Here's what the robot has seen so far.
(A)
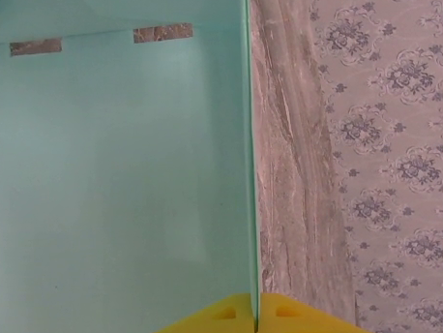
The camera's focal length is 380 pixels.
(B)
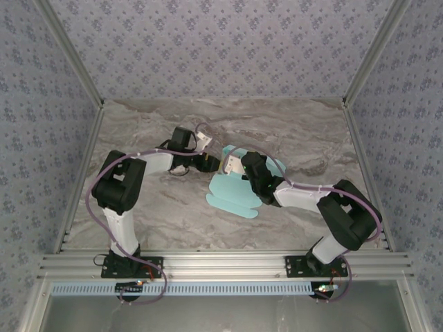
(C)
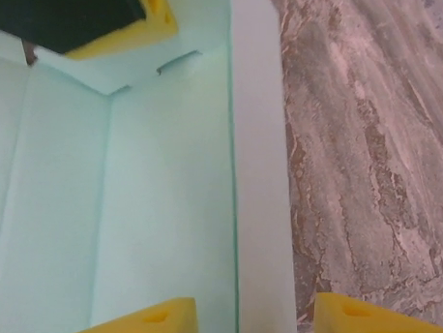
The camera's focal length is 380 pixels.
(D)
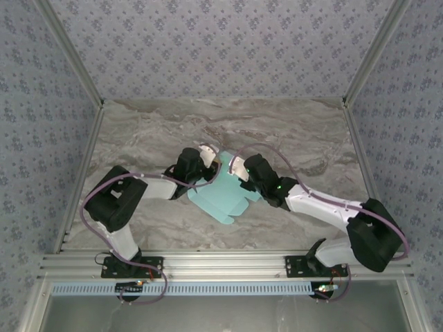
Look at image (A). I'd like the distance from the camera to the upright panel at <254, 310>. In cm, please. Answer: 8
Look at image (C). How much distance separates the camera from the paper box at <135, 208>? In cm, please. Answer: 16
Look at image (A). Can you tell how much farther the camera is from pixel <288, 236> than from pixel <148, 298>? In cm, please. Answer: 23
